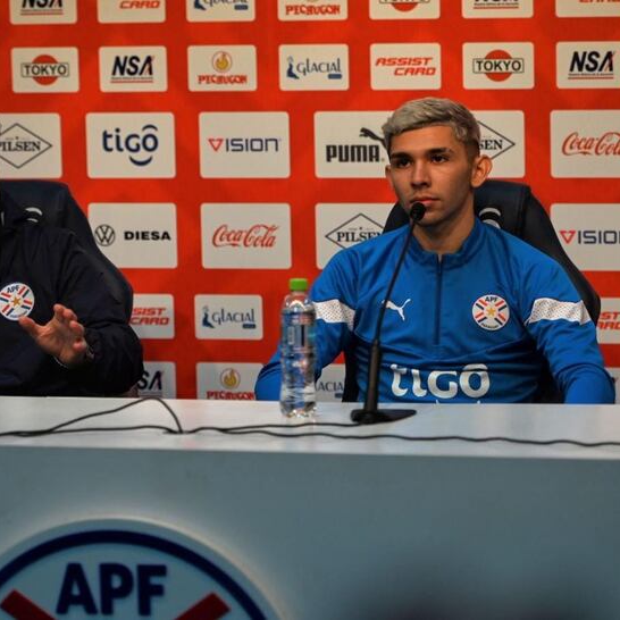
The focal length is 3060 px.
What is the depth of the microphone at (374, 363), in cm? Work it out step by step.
Opposite edges: (424, 205), (364, 424)
True span across the view ≈ 36.8 cm
Span in the image = √((424 − 364)² + (424 − 205)²) = 227 px
Distance from the camera = focal length × true span ÷ span in the image = 3060 × 36.8 ÷ 227 = 496.1 cm
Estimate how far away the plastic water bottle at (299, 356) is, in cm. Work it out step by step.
Opposite edges: (298, 277), (297, 418)
True span across the view ≈ 23.5 cm
Span in the image = √((298 − 297)² + (418 − 277)²) = 141 px
Distance from the camera = focal length × true span ÷ span in the image = 3060 × 23.5 ÷ 141 = 510.0 cm
